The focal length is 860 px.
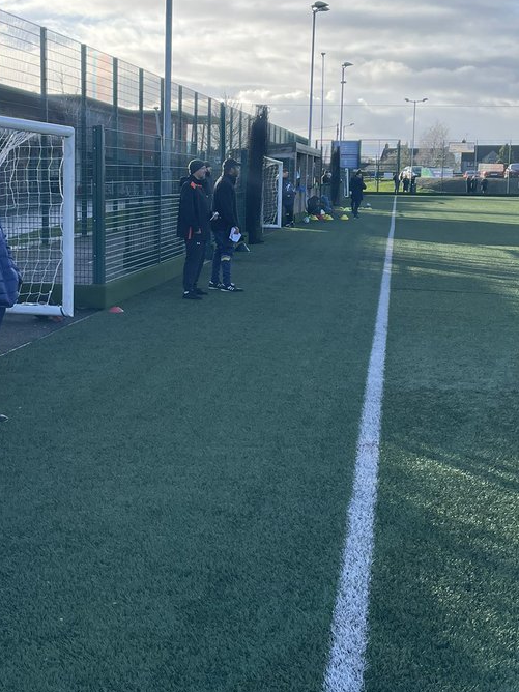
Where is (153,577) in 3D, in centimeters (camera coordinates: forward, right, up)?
(388, -47, -102)

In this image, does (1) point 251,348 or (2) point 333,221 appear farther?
(2) point 333,221

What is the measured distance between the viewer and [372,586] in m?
3.89

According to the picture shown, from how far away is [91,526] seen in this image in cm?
437

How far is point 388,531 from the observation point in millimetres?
4458

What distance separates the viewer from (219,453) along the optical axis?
555 centimetres

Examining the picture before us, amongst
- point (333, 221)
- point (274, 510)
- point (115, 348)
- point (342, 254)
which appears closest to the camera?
point (274, 510)

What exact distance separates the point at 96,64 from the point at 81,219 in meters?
2.48

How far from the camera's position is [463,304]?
1217cm

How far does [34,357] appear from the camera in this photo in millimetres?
8127

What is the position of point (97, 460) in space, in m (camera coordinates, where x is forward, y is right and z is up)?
(5.33, -1.00, -0.71)

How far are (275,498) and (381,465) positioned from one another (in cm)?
91

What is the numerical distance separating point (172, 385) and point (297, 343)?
229cm

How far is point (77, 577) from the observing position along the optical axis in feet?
12.7

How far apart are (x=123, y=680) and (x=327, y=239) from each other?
20034mm

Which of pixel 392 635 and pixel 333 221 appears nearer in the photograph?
pixel 392 635

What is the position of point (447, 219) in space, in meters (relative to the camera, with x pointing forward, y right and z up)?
(32.32, 6.96, 4.76)

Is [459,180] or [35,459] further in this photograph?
[459,180]

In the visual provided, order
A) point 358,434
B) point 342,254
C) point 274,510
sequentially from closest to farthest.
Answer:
1. point 274,510
2. point 358,434
3. point 342,254

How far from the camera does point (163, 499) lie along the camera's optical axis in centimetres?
475

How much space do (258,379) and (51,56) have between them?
5.89 metres

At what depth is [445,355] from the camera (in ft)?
28.6

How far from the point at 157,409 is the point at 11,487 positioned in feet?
5.87
